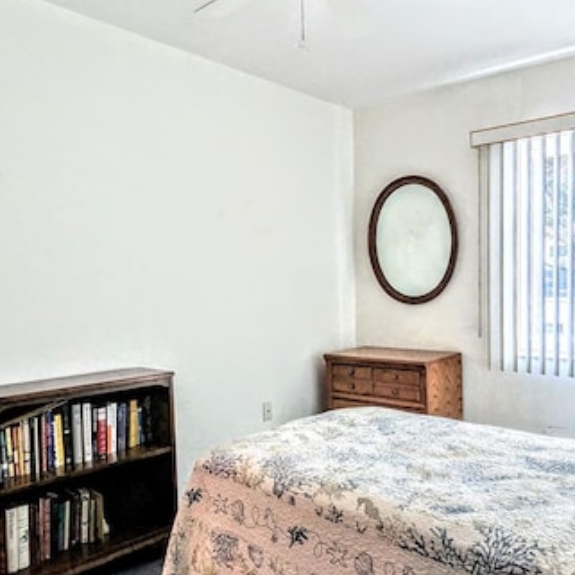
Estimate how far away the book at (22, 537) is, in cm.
232.4
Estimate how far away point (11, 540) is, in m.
2.279
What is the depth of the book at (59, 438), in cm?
244.7
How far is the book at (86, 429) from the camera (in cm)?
253.9
